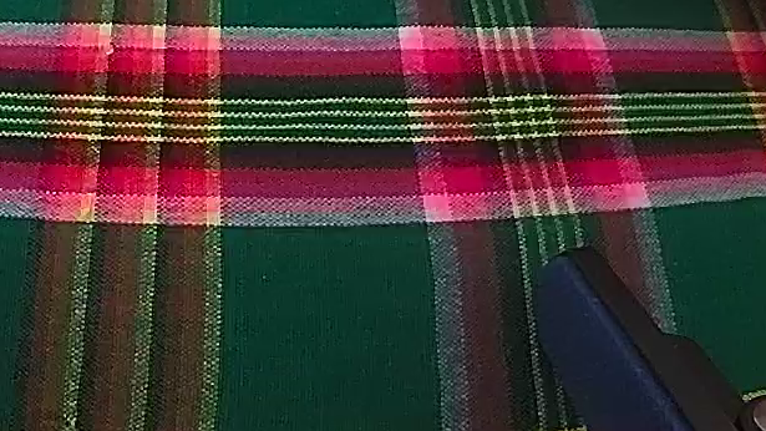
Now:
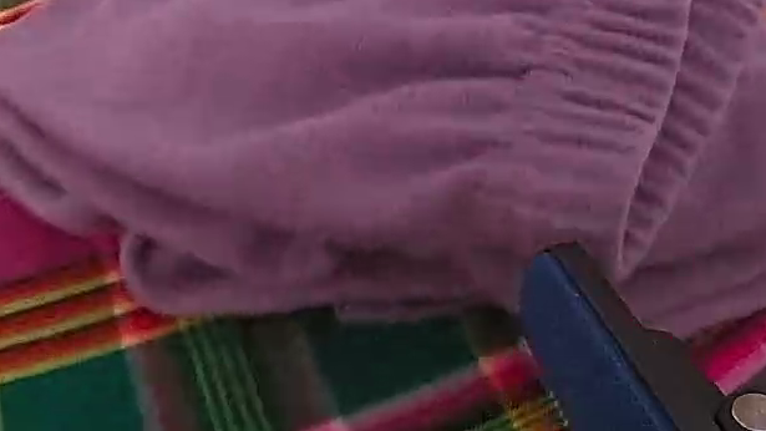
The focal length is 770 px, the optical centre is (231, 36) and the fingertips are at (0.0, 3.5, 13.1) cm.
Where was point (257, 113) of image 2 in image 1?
out of view
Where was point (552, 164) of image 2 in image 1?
out of view
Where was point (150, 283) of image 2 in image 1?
out of view
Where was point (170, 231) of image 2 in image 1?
out of view
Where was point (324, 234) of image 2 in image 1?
out of view
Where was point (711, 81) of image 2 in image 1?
out of view
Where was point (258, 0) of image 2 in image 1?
out of view
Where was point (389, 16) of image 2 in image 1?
out of view
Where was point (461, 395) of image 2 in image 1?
[710, 56]
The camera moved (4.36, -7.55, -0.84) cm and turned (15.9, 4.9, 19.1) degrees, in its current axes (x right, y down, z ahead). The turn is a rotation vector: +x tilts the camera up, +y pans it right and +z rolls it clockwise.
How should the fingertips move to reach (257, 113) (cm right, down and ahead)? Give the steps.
In image 1: out of view, so can't triangulate
Estimated depth: about 18.6 cm
Right of the camera = (x - centre x) * depth / focal length = (257 - 231) * 18.6 / 770 = 0.6 cm
Down from the camera = (y - centre y) * depth / focal length = (113 - 36) * 18.6 / 770 = 1.9 cm
From the fingertips = (right, down, depth) - fingertips = (0.6, 1.9, 18.6) - (0.0, 3.5, 13.1) = (0.6, -1.6, 5.5) cm
Between the fingers? no
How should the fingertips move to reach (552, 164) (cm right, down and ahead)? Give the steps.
In image 1: out of view, so can't triangulate
Estimated depth: about 14.6 cm
Right of the camera: about 6.5 cm
Down from the camera: about 2.6 cm
From the fingertips = (right, down, depth) - fingertips = (6.5, 2.6, 14.6) - (0.0, 3.5, 13.1) = (6.5, -0.9, 1.5) cm
Between the fingers? no
